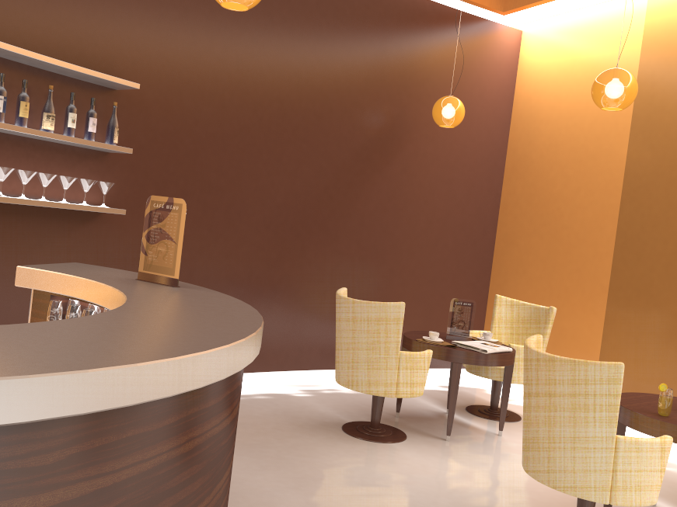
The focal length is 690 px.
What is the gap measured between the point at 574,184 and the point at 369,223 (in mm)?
2004

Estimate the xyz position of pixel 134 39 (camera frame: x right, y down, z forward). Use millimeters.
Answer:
(-1463, -1530, 4869)

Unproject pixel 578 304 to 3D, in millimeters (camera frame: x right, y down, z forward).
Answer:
(2248, 480, 6546)

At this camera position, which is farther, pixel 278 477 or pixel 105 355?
pixel 278 477

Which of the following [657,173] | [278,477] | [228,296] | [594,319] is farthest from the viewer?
[594,319]

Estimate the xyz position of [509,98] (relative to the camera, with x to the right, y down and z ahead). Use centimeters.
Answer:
(184, -167, 748)

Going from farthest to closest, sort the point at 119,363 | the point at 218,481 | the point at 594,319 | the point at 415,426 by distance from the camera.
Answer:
the point at 594,319, the point at 415,426, the point at 218,481, the point at 119,363

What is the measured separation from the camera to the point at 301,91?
19.9 feet

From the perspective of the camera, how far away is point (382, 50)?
21.5ft

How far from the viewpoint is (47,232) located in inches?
177

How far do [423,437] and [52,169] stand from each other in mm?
3222

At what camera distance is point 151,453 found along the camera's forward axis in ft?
5.75

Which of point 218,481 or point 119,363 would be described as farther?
point 218,481

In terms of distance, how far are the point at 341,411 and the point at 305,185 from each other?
6.62 feet

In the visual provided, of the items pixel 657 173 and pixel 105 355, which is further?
pixel 657 173

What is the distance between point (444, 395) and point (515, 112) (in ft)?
10.3

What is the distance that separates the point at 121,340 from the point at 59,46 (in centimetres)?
326

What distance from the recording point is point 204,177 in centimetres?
549

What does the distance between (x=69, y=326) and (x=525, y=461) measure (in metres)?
2.48

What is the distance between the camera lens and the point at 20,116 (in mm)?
4073

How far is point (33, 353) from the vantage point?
61.5 inches

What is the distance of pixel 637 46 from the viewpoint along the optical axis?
622 cm

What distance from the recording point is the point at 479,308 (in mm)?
7551
